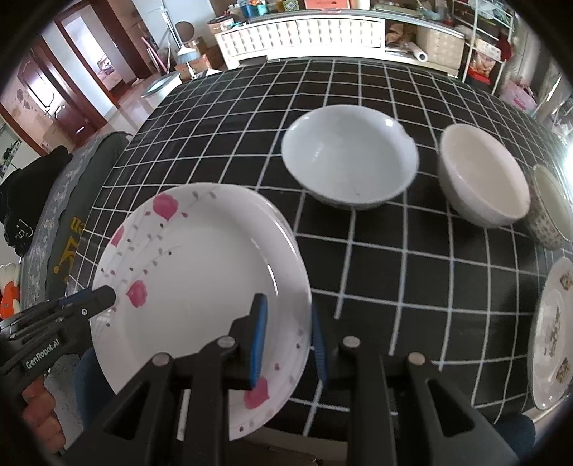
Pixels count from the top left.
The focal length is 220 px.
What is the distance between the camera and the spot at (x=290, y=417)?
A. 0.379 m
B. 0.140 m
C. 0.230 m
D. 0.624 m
B. 0.140 m

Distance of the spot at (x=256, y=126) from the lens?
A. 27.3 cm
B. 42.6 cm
A. 27.3 cm

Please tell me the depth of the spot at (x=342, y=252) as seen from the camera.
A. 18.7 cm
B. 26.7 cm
A. 18.7 cm

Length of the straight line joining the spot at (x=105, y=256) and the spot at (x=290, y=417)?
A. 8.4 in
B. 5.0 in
A. 8.4 in

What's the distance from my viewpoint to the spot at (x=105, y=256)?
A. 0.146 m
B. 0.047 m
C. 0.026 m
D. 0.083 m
A. 0.146 m

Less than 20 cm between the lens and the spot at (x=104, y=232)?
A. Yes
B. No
B. No

